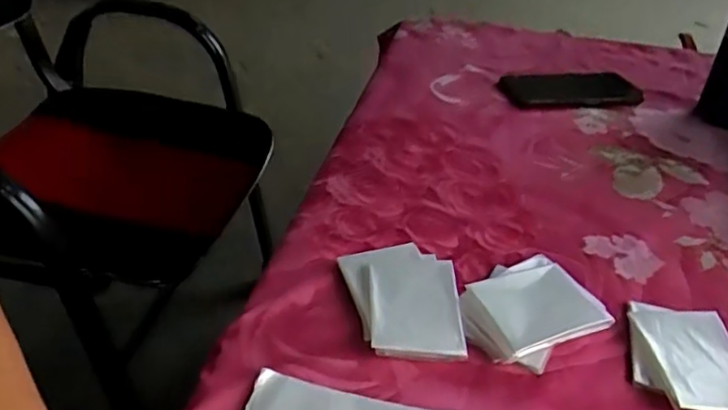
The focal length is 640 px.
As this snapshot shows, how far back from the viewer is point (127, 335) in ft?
2.762

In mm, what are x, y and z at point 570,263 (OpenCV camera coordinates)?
(166, 47, 509)

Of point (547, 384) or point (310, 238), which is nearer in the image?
point (547, 384)

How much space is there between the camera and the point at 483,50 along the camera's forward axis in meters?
0.815

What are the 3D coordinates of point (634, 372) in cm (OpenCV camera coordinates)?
(17.8, 11.0, 42.0)

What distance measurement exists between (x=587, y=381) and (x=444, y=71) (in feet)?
1.518

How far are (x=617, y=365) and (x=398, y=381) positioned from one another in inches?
5.90

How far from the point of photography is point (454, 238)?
0.523m

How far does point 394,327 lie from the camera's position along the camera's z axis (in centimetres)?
42.3

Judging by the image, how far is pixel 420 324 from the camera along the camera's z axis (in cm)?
42.5

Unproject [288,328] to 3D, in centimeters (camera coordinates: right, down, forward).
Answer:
(-5.3, 8.6, 44.3)

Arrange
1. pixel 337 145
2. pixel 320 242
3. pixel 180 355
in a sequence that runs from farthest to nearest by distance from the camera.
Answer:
pixel 180 355 → pixel 337 145 → pixel 320 242

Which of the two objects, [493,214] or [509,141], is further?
[509,141]

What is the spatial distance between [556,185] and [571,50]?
13.25 inches

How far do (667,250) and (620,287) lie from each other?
0.072m

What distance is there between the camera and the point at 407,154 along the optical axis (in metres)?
0.631

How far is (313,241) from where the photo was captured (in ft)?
1.707

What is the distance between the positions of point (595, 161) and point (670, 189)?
0.074 metres

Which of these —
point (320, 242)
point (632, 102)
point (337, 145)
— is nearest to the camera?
point (320, 242)

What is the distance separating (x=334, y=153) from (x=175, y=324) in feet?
2.582

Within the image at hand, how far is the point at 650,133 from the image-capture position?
0.679 metres

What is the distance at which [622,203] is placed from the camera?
586 mm

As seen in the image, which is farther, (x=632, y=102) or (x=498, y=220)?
(x=632, y=102)
